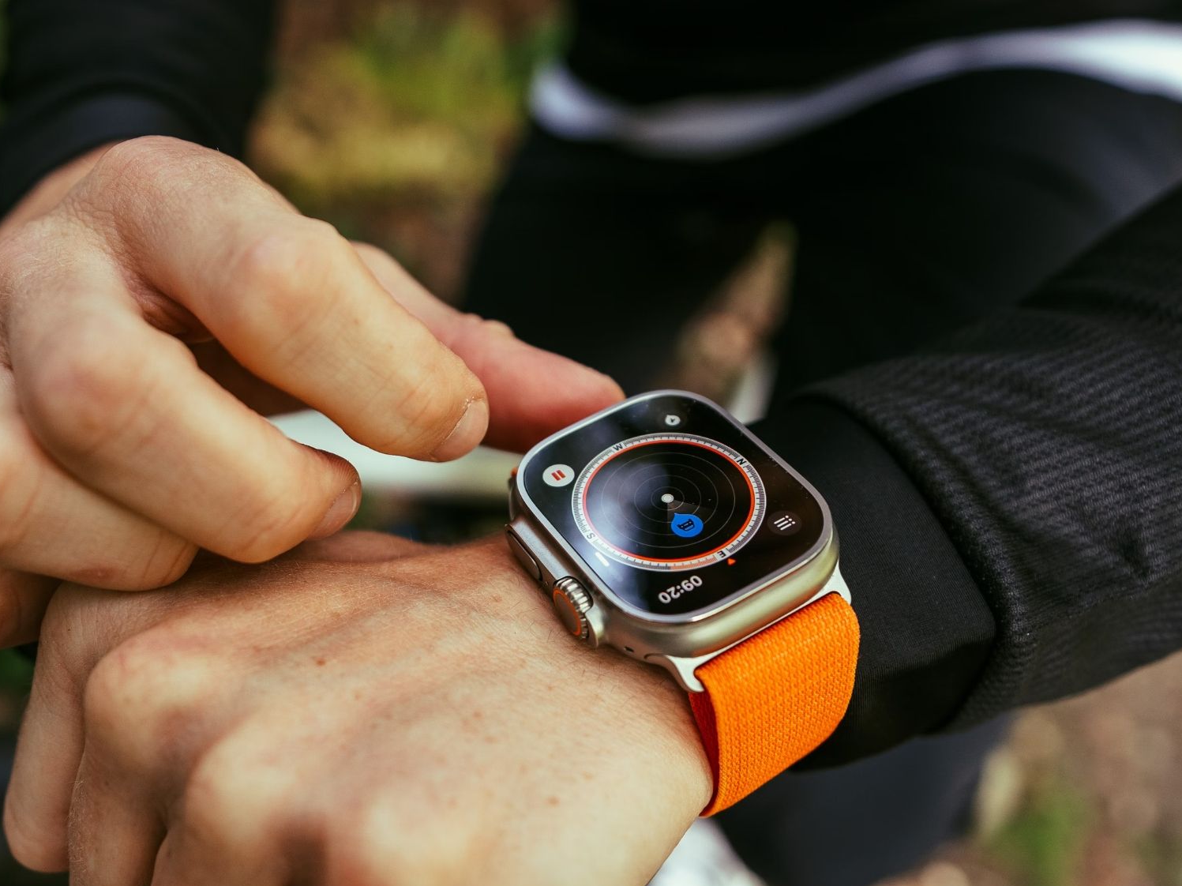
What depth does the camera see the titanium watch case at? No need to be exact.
0.21 m
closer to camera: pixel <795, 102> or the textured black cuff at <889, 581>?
The textured black cuff at <889, 581>
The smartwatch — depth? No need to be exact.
0.23 m
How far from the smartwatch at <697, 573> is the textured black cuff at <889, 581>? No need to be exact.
0.04 m
